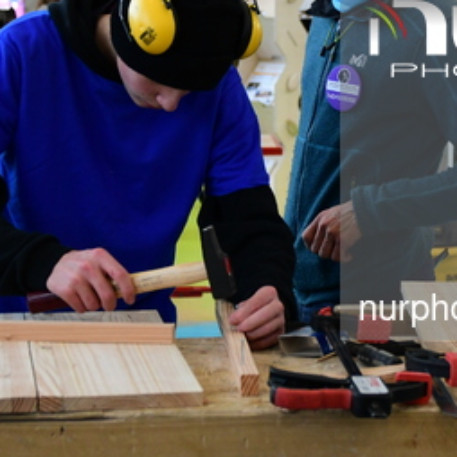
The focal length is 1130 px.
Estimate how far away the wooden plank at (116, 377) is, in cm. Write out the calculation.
Edge pixels: (34, 377), (196, 377)
Real span ≈ 19.9 cm
Span in pixels = 196 - 34 = 162 px
Depth = focal length * real span / span in pixels = 1130 * 19.9 / 162 = 138.8 cm
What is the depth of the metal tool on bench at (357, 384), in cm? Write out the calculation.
Edge pixels: (269, 369), (431, 384)
Real span ≈ 19.1 cm
Span in pixels = sqrt((431 - 269)^2 + (384 - 369)^2) = 163 px
Depth = focal length * real span / span in pixels = 1130 * 19.1 / 163 = 132.4 cm
